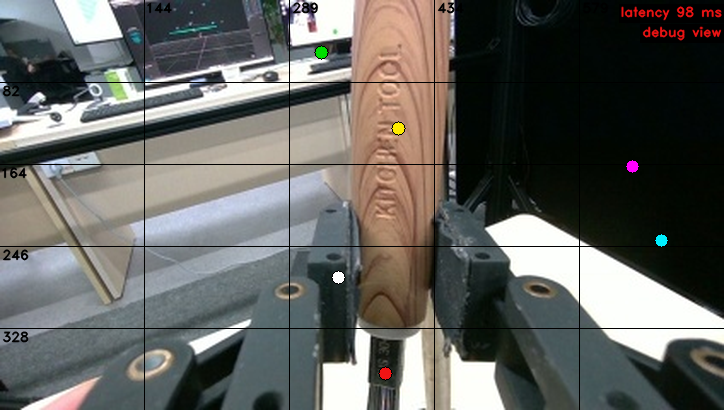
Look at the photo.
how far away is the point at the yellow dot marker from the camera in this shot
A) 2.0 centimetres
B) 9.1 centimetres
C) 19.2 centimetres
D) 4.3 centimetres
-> B
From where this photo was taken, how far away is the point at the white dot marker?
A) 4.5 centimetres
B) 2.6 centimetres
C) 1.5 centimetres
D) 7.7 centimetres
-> D
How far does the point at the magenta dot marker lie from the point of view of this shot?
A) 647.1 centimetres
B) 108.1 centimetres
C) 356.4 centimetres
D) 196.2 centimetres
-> B
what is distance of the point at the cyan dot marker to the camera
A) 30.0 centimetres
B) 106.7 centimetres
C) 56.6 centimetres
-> B
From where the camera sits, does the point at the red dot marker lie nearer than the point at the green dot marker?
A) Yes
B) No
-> A
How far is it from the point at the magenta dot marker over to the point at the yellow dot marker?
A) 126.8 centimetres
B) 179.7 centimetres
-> A
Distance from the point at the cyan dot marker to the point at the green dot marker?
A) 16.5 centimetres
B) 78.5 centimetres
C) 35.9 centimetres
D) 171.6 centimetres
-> D
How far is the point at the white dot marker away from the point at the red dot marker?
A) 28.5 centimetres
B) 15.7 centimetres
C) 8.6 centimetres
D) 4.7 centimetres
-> D
